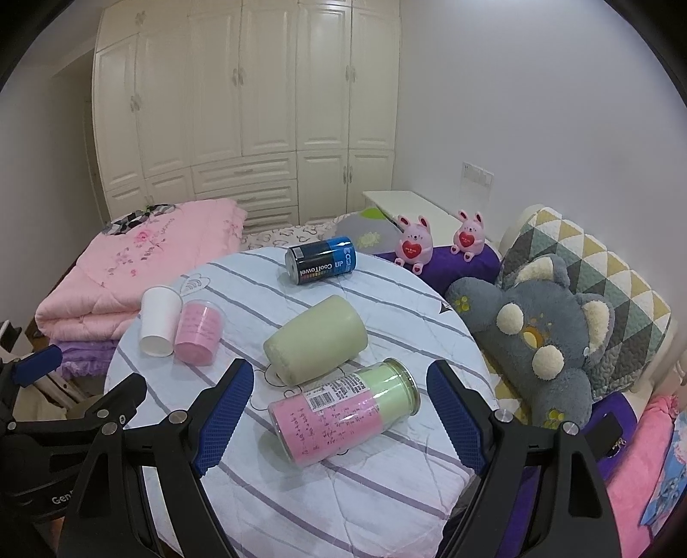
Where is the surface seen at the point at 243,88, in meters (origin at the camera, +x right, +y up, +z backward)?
(-0.653, 1.409, -1.311)

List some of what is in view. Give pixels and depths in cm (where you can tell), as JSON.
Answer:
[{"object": "grey plush", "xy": [541, 339], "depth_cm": 54.8}, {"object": "white paper cup", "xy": [160, 320], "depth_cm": 29.7}, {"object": "pale green cup", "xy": [317, 339], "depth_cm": 27.8}, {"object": "patterned pillow", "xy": [601, 275]}]

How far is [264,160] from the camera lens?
1.679m

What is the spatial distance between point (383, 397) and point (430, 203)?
1.637m

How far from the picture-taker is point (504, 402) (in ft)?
1.912

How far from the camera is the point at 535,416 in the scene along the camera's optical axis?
0.487 metres

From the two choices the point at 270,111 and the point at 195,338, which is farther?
the point at 270,111

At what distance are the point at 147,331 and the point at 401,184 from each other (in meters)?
2.019

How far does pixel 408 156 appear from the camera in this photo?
5.670 ft

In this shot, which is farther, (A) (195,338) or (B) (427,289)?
(B) (427,289)

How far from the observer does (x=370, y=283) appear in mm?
451

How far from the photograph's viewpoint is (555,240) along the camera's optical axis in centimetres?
64.7

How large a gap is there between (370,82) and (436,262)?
165.6cm

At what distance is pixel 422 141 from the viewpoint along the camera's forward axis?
152.1 centimetres

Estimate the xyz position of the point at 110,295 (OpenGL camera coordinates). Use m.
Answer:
(-0.771, -0.005, -0.649)

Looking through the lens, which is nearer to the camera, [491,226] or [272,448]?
[272,448]

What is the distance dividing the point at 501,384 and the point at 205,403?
0.786 m

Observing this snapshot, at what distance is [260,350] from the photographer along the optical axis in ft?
1.092
